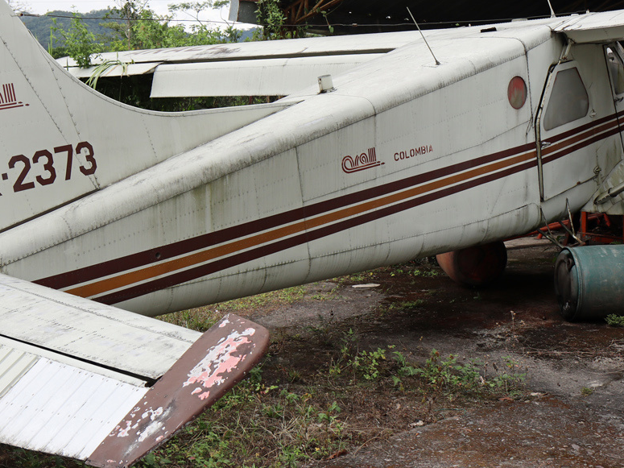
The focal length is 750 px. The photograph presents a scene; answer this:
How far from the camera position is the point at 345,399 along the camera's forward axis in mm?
5652

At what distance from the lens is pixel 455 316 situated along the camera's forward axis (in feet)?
26.6

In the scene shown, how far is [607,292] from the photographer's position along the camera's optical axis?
7453 mm

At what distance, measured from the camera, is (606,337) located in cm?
720

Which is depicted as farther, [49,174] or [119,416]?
[49,174]

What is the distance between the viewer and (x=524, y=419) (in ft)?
17.5

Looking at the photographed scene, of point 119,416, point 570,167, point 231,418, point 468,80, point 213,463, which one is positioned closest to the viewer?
point 119,416

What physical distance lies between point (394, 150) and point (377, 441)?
227cm

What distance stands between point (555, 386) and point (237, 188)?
292cm

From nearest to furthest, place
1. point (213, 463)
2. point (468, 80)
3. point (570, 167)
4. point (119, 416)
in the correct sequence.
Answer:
point (119, 416) → point (213, 463) → point (468, 80) → point (570, 167)

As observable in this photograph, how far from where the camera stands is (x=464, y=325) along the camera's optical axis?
777 cm

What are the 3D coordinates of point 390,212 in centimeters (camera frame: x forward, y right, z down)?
(608, 62, -18)

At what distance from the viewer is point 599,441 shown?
4936 mm

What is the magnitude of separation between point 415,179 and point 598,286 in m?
2.42

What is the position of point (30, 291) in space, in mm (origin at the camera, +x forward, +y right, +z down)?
(3724, -1424, 289)

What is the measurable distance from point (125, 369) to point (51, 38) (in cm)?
1247

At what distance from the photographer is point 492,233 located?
23.7ft

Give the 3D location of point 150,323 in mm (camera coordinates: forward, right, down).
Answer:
(3103, -669, 369)

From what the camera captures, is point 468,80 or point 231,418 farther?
point 468,80

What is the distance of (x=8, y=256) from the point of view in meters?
4.18

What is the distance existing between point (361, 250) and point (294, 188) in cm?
89

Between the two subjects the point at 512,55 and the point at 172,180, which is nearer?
the point at 172,180

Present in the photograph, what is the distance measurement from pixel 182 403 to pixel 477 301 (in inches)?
265
